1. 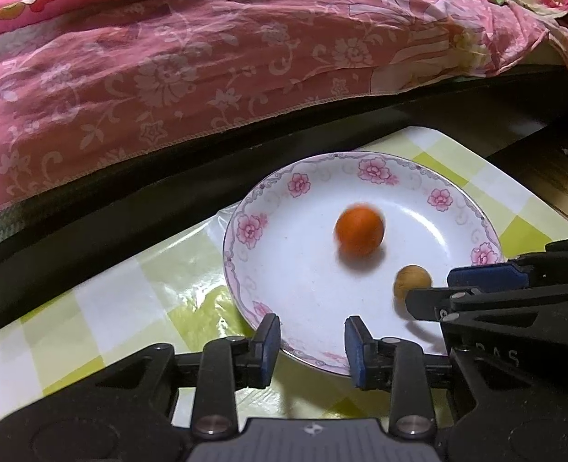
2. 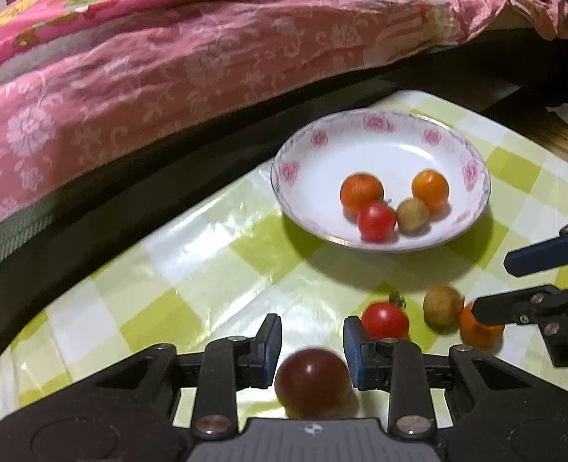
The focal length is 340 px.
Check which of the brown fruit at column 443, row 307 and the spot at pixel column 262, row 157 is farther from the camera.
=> The spot at pixel column 262, row 157 is deeper.
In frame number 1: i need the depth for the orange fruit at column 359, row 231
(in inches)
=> The orange fruit at column 359, row 231 sits about 8.6 inches away.
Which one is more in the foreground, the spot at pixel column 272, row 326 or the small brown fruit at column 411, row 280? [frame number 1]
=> I'd say the spot at pixel column 272, row 326.
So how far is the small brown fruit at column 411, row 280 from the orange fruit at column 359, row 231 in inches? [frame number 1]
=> Around 1.9 inches, point to point.
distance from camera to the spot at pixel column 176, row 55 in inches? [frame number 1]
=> 8.2 inches from the camera.
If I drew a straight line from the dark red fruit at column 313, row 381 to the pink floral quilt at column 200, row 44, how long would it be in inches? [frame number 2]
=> Around 11.0 inches, point to point.
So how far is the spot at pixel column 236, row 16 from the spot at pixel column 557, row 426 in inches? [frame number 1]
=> Somewhere around 11.2 inches.
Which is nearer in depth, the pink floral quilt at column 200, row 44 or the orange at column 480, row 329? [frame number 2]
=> The orange is in front.
